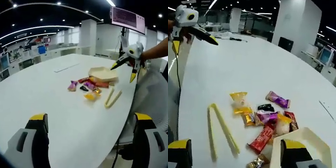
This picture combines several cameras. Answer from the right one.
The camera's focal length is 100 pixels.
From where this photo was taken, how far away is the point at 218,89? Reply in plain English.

The point at 218,89 sits 31.1 cm from the camera.

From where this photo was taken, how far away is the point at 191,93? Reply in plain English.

The point at 191,93 sits 26.8 cm from the camera.

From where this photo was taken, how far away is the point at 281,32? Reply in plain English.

The point at 281,32 sits 277.9 cm from the camera.

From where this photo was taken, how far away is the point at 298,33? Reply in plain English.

The point at 298,33 sits 228.6 cm from the camera.

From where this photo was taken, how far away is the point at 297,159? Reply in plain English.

The point at 297,159 sits 6.2 cm from the camera.

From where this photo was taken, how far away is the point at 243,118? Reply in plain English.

The point at 243,118 sits 24.2 cm from the camera.

